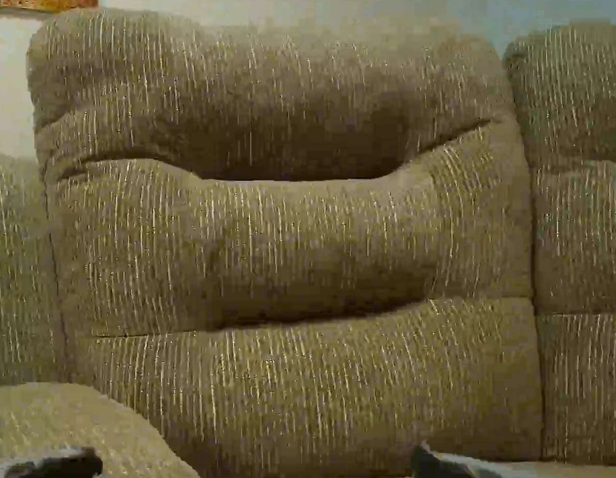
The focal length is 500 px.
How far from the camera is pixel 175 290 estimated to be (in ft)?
1.920

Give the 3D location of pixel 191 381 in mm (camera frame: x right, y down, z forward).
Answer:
(-133, 161, 556)

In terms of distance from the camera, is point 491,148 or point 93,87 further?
point 491,148

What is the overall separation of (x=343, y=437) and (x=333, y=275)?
0.202 m

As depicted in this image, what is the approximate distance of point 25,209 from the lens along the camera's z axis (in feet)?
2.123

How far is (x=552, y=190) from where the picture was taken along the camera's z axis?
736 millimetres

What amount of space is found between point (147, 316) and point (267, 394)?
17.1 cm

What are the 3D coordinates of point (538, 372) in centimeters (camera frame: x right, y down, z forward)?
(31.9, 17.5, 67.3)

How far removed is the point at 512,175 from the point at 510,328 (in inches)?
8.63

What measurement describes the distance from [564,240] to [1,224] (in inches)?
30.05

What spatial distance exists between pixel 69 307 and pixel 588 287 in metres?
0.684

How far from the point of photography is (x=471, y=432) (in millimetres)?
614

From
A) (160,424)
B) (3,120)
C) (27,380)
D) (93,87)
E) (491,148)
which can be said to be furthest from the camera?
(3,120)

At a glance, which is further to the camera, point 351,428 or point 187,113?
point 187,113

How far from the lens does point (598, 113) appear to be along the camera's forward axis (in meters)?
0.732

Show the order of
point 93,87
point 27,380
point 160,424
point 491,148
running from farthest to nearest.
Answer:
point 491,148 → point 93,87 → point 27,380 → point 160,424

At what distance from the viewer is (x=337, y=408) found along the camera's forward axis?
1.881 feet

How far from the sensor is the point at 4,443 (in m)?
0.285

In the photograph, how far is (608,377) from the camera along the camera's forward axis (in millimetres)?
628

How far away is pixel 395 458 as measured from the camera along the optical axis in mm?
579

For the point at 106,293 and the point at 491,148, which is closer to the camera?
the point at 106,293

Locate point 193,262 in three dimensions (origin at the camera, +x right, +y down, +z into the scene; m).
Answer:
(-0.137, 0.023, 0.598)

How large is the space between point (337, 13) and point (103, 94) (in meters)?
0.957
